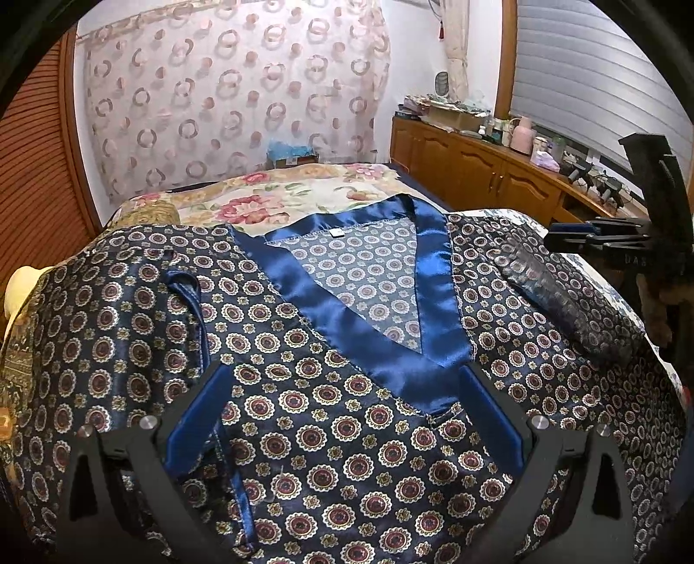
Operator: Any idea how far the spot at (425, 241) is from the shirt near (338, 434) (cm)? Round it. Format: JSON
Robot: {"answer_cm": 21}
Operator: the depth at the shirt near (338, 434) (cm)? Round it. Format: JSON
Robot: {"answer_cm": 13}
Operator: How far is the spot at (425, 241) from where the picture was taken (cm)? Round it. Format: JSON
Robot: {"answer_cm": 27}
Operator: Depth estimate for the spot at (517, 220), please. Give it in cm. Round it. Format: JSON
Robot: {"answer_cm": 36}
Operator: I want to know how far the spot at (541, 129) is from the camera. Give it in cm. Round it. Format: JSON
Robot: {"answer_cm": 114}
